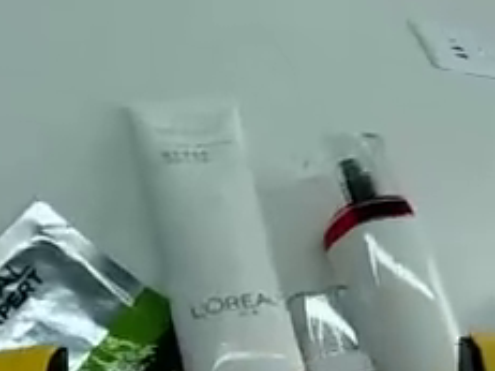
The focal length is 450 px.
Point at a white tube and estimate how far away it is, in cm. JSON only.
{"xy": [238, 344], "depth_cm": 15.0}
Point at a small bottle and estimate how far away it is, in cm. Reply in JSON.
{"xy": [380, 258], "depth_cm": 18.1}
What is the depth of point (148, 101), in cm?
24.5
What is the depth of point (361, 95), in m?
0.301
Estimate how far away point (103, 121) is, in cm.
23.0
